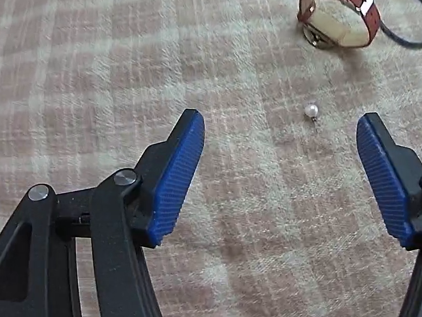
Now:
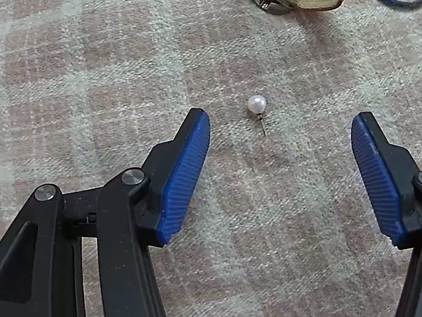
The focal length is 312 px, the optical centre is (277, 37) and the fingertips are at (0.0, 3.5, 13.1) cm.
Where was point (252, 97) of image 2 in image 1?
[308, 105]
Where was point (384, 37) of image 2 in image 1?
[398, 68]
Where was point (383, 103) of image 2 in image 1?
[397, 114]
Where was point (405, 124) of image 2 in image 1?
[412, 129]
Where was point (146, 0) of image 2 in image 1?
[230, 34]
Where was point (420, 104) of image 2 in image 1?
out of view
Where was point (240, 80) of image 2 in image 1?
[298, 94]
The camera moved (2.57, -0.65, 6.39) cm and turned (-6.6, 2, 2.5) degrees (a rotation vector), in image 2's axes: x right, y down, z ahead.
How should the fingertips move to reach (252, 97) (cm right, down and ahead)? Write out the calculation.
Same point in image 1: (308, 105)
Lens distortion: small
Corrected for the turn = (308, 105) rotated by (6.6, -2, -2.5) degrees = (299, 67)
Parallax in x = 299 - 252 = 47 px
Pixels from centre = 299 - 277 = 22 px
Depth = (focal length × move right - pixels from centre × move ahead) / parallax = (312 × 2.57 - 22 × 6.39) / 47 = (801.84 - 140.58) / 47 = 661.26 / 47 = 14.1 cm
Right of the camera = (x - centre x) × depth / focal length = (252 - 277) × 14.1 / 312 = -1.1 cm
Down from the camera = (y - centre y) × depth / focal length = (97 - 37) × 14.1 / 312 = 2.7 cm
Offset = (right, down, depth) - fingertips = (-1.1, 2.7, 14.1) - (0.0, 3.5, 13.1) = (-1.1, -0.8, 1.0) cm
Is that point where the fingertips would close? maybe
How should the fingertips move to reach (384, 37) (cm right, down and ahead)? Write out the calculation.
Same point in image 1: (398, 68)
Lens distortion: too large to triangulate
Depth ≈ 17.0 cm
Right of the camera ≈ 6.1 cm
Down from the camera ≈ 0.0 cm
Offset = (right, down, depth) - fingertips = (6.1, 0.0, 17.0) - (0.0, 3.5, 13.1) = (6.1, -3.5, 3.9) cm
Is that point where the fingertips would close? no
